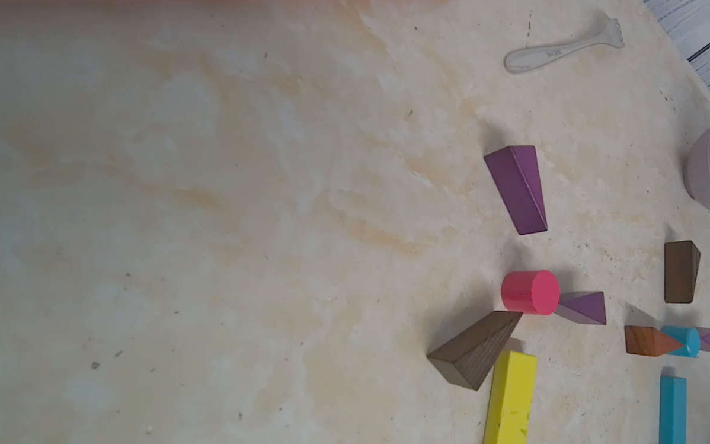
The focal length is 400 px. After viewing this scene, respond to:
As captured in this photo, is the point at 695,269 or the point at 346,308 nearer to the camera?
the point at 346,308

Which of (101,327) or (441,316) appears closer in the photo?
(101,327)

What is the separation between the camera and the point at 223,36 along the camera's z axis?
222mm

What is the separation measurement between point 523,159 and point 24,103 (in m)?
0.250

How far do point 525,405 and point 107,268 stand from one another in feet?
0.808

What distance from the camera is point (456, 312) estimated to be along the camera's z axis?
10.12 inches

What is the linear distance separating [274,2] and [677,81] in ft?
1.597

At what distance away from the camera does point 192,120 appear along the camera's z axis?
0.212 meters

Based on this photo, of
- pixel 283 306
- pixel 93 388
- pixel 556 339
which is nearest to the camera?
pixel 93 388

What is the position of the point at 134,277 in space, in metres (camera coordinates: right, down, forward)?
(-0.089, 0.023, 0.196)

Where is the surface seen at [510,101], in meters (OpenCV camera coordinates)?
(0.125, -0.090, 0.300)

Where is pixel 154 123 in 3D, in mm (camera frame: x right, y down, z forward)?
(-84, -40, 206)

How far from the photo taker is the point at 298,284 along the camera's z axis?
0.724 feet

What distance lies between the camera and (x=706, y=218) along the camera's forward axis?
429 millimetres

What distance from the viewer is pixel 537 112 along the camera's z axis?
313 millimetres

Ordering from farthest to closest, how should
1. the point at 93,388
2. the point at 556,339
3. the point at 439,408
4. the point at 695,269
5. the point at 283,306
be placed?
the point at 695,269, the point at 556,339, the point at 439,408, the point at 283,306, the point at 93,388

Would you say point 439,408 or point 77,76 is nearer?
point 77,76

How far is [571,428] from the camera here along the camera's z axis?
28.8cm

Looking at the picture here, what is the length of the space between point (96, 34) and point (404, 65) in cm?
15.2

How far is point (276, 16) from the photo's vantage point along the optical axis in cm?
23.4

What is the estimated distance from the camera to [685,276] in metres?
0.355

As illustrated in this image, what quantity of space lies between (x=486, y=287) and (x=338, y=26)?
0.599 feet

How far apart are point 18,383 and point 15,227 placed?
5.4 centimetres
